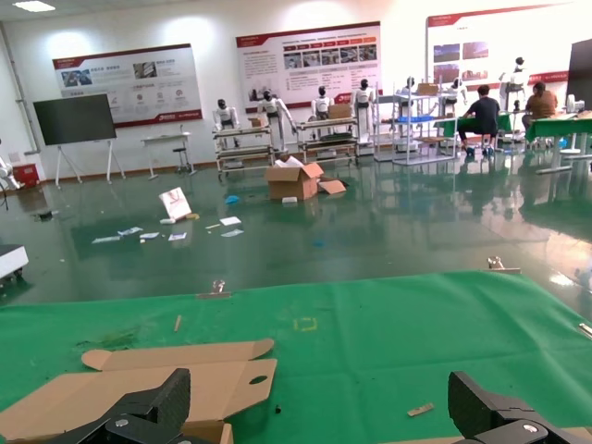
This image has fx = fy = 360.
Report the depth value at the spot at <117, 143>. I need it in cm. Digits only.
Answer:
638
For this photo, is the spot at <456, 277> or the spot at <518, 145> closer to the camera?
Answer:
spot at <456, 277>
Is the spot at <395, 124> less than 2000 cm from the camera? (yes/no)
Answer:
Yes
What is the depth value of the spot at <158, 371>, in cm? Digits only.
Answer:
53
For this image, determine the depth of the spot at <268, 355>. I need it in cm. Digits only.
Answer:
55
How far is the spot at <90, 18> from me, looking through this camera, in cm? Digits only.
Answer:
585
